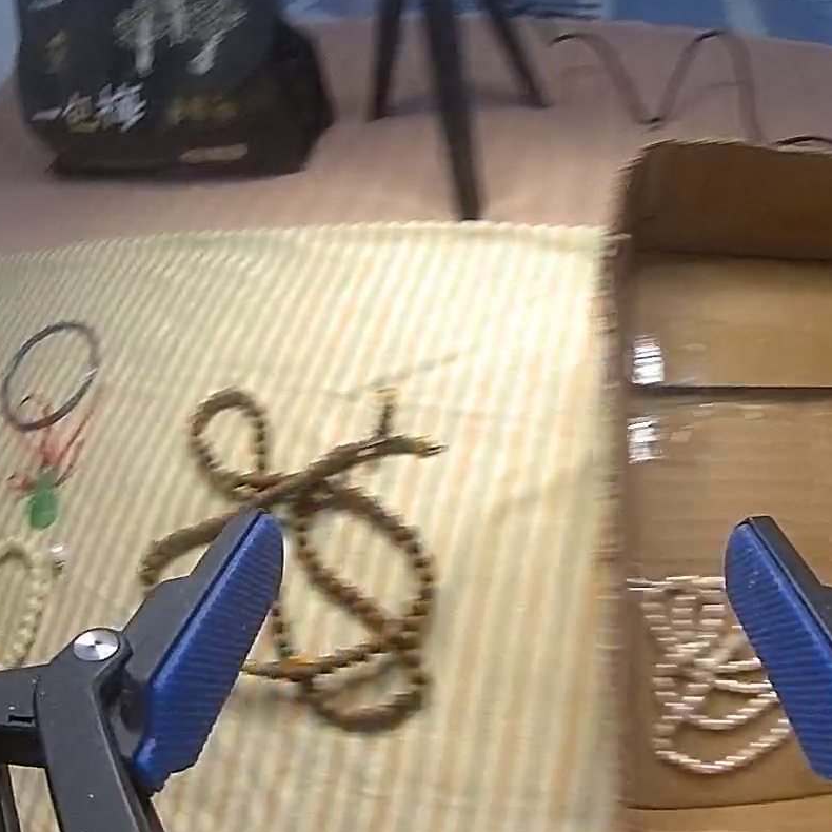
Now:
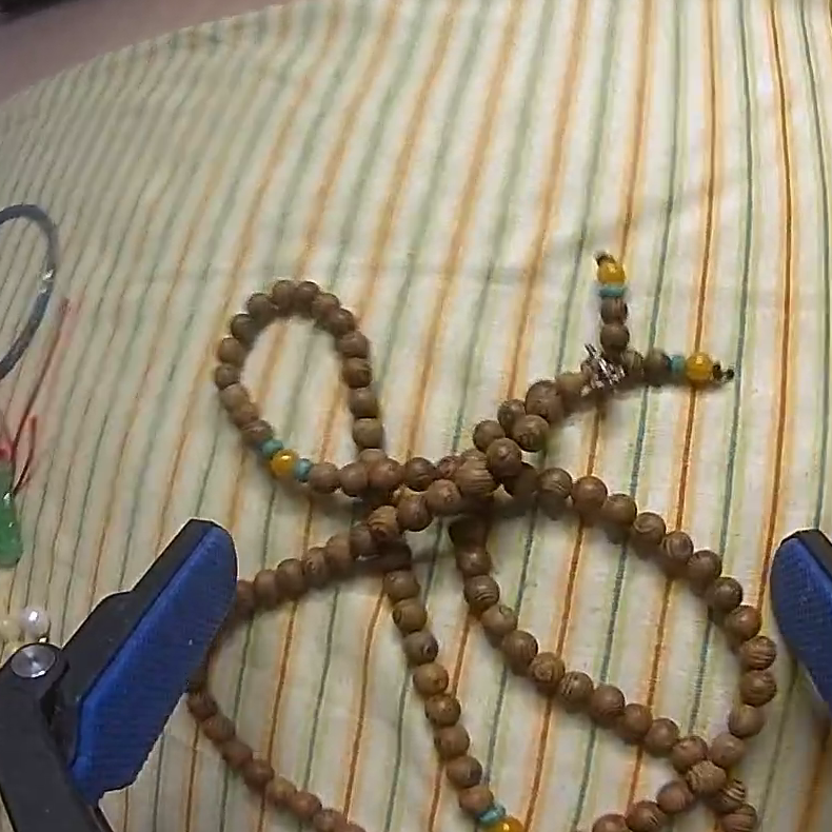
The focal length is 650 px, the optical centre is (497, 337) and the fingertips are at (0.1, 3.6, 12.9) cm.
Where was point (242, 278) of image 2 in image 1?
[209, 384]
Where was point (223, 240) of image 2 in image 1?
[201, 363]
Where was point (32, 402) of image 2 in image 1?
[74, 437]
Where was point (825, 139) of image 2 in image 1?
[525, 331]
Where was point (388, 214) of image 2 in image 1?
[288, 360]
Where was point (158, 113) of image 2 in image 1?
[169, 284]
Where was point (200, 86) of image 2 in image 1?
[195, 273]
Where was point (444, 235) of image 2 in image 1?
[314, 373]
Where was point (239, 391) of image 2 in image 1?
[200, 439]
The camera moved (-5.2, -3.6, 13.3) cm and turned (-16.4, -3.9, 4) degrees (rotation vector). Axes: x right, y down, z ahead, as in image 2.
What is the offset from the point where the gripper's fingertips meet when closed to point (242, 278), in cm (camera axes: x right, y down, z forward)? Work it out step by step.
In image 1: (209, 384)
Lens distortion: too large to triangulate
Estimated depth ≈ 15.3 cm
Right of the camera ≈ -6.4 cm
Down from the camera ≈ -1.5 cm
From the fingertips = (right, down, depth) − fingertips = (-6.4, -1.5, 15.3) − (0.1, 3.6, 12.9) = (-6.5, -5.1, 2.4) cm
Between the fingers? no
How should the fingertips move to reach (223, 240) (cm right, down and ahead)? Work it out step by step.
In image 1: (201, 363)
Lens distortion: too large to triangulate
Estimated depth ≈ 15.8 cm
Right of the camera ≈ -7.2 cm
Down from the camera ≈ -2.5 cm
From the fingertips = (right, down, depth) − fingertips = (-7.2, -2.5, 15.8) − (0.1, 3.6, 12.9) = (-7.3, -6.1, 2.9) cm
Between the fingers? no
